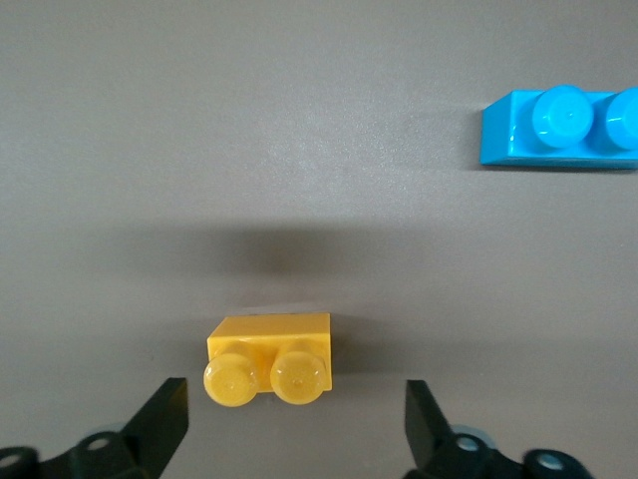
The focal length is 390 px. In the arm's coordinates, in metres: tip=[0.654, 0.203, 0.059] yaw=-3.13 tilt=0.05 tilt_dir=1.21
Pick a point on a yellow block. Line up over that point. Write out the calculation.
Yellow block: at (269, 344)
Where the gripper would land: (301, 370)
Error right in the image ≈ -0.017 m
Error up in the image ≈ 0.007 m
Image right, in the arm's axes = (cos(yaw), sin(yaw)) = (cos(-3.13), sin(-3.13)) = (-1.000, -0.012)
Image up, in the arm's axes = (-sin(yaw), cos(yaw)) = (0.012, -1.000)
Move = error right * image right + error up * image up = -0.017 * (-1.000, -0.012) + 0.007 * (0.012, -1.000) = (0.017, -0.007) m
New position = tip + move = (0.654, 0.203) + (0.017, -0.007) = (0.671, 0.196) m
Length of the move = sqrt(0.017^2 + (-0.007)^2) = 0.018 m
Lined up already (within 0.02 m)? 0.018 < 0.02, so yes
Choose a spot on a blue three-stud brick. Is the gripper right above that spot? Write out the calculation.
Blue three-stud brick: at (558, 124)
Where the gripper would land: (301, 370)
Error right in the image ≈ 0.113 m
Error up in the image ≈ 0.111 m
Image right, in the arm's axes = (cos(yaw), sin(yaw)) = (cos(-3.13), sin(-3.13)) = (-1.000, -0.012)
Image up, in the arm's axes = (-sin(yaw), cos(yaw)) = (0.012, -1.000)
Move = error right * image right + error up * image up = 0.113 * (-1.000, -0.012) + 0.111 * (0.012, -1.000) = (-0.112, -0.112) m
New position = tip + move = (0.654, 0.203) + (-0.112, -0.112) = (0.542, 0.091) m
Length of the move = sqrt((-0.112)^2 + (-0.112)^2) = 0.158 m
Lined up (within 0.02 m)? 0.158 >= 0.02, so no
